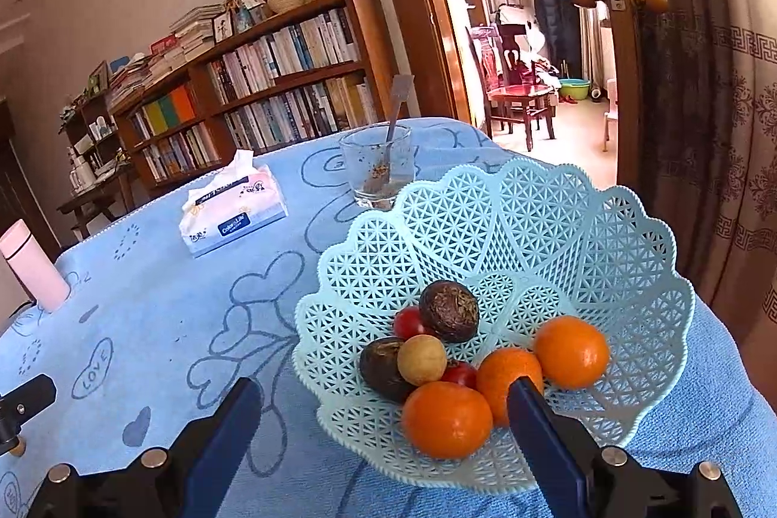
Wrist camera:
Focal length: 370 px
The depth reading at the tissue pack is 38.8cm.
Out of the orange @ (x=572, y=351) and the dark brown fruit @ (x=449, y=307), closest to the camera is the orange.
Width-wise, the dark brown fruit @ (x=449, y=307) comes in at 3.4cm.
